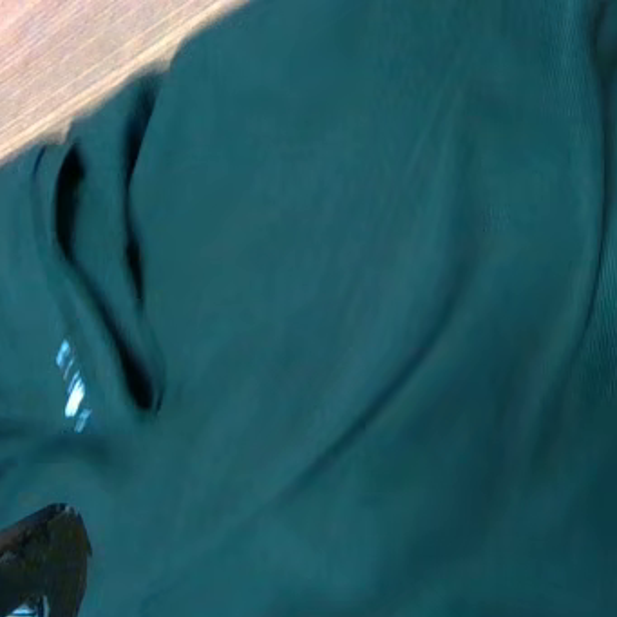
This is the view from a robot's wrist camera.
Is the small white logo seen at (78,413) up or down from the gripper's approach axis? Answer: down
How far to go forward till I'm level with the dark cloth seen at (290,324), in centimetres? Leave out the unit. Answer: 15.7
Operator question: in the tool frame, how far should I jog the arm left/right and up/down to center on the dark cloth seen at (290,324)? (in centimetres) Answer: 3.1 to the left, 3.4 down
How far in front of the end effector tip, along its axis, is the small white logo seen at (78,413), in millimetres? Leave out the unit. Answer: 183
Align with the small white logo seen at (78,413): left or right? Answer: left
